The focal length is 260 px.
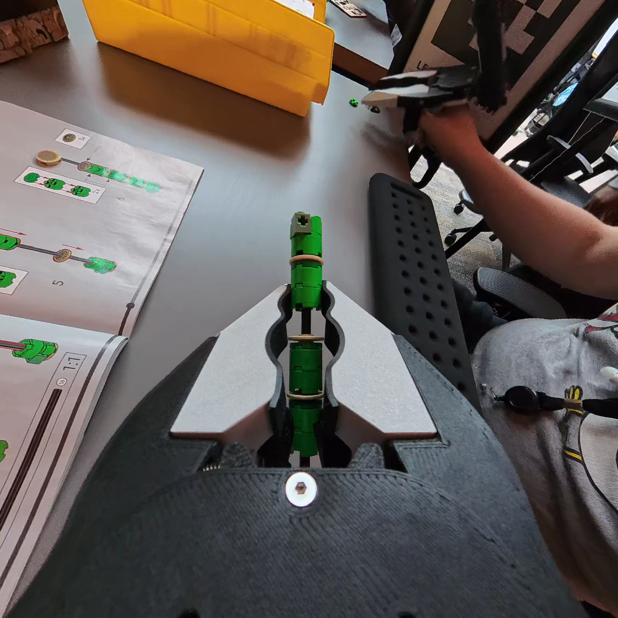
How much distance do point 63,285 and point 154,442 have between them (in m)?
0.182

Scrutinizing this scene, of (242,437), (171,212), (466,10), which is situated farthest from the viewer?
(466,10)

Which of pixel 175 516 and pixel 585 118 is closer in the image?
pixel 175 516

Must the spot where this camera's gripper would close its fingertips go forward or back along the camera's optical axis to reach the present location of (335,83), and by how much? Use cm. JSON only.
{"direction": "forward", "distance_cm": 32.8}

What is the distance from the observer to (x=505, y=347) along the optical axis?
13.47 inches

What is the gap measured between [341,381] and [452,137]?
0.476m

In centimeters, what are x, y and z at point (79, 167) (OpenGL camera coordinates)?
(-20.1, 12.4, -22.7)

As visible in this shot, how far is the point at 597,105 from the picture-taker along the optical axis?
1.909 feet

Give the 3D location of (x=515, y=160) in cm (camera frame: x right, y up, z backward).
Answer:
(109.3, 78.7, -137.0)

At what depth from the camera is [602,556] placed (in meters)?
0.217

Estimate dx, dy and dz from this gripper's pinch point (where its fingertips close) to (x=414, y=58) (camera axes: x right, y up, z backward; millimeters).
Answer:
(183, 419, -296)

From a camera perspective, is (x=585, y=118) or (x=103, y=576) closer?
(x=103, y=576)

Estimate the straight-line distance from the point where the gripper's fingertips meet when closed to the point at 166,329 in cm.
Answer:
11.4

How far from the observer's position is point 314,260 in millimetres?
126

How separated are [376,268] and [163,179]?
0.755 ft

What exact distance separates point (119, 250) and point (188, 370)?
177mm

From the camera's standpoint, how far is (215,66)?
33.2 centimetres

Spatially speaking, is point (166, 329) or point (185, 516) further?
point (166, 329)

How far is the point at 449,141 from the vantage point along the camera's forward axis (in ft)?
1.313

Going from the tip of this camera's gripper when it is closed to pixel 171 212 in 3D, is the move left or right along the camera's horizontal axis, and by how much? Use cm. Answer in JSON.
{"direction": "left", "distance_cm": 12.5}

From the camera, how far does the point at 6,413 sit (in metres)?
0.135

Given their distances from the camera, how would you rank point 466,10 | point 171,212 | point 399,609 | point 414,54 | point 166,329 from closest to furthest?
point 399,609, point 166,329, point 171,212, point 466,10, point 414,54

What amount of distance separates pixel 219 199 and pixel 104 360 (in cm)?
18.1

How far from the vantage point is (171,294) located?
7.98 inches

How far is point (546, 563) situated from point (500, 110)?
2.011 feet

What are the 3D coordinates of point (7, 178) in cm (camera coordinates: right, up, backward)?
(-23.4, 10.2, -20.2)

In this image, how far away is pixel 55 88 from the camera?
259 mm
